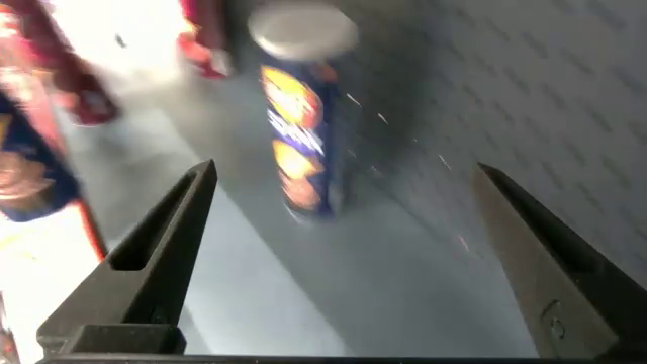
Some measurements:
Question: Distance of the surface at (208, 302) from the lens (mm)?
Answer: The camera is 326 mm from the surface at (208, 302).

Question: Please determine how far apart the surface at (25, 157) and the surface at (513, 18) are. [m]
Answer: Estimated: 0.37 m.

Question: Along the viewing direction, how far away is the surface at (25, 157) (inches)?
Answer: That's 10 in.

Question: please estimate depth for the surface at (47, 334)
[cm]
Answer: The surface at (47, 334) sits about 6 cm away.

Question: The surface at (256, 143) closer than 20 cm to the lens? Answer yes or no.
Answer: No

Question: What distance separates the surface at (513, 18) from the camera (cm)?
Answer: That's 21 cm.

